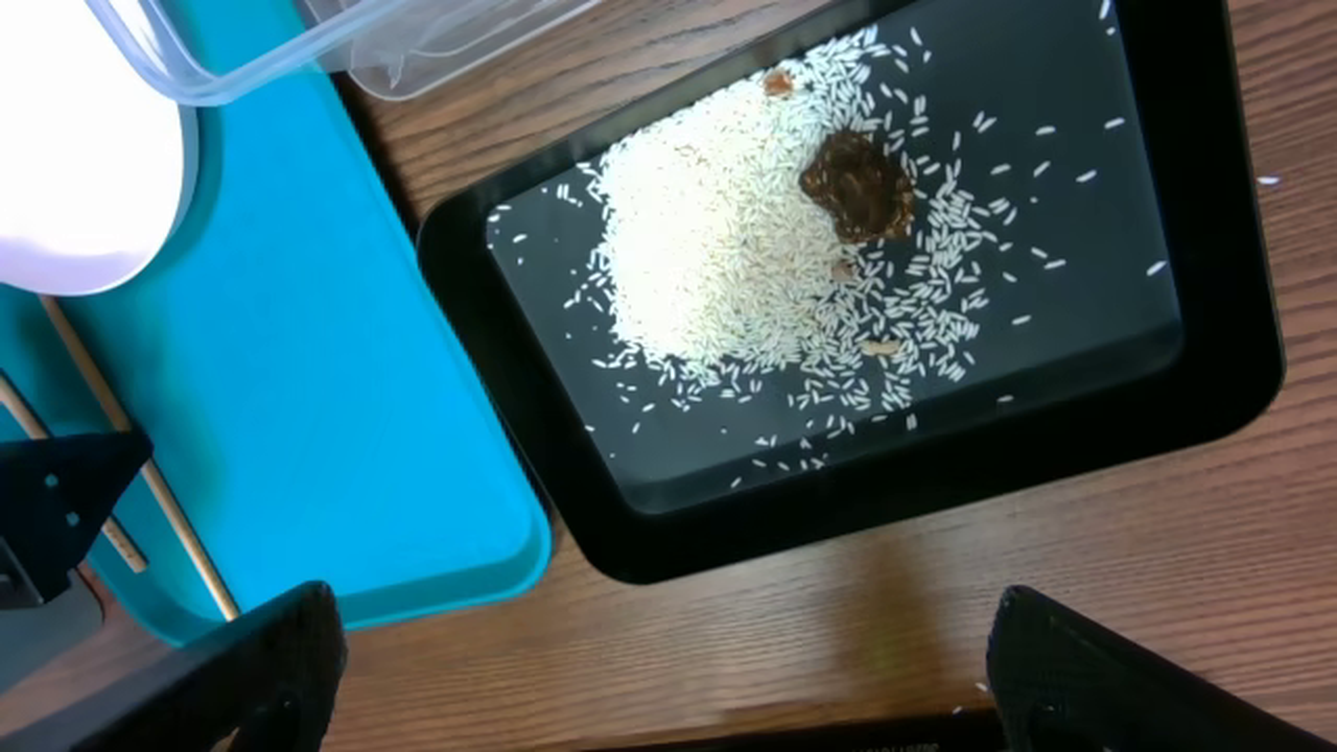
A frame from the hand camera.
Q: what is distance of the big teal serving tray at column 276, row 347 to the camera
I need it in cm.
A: 33.8 centimetres
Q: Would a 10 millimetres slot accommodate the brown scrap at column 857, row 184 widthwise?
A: Nope
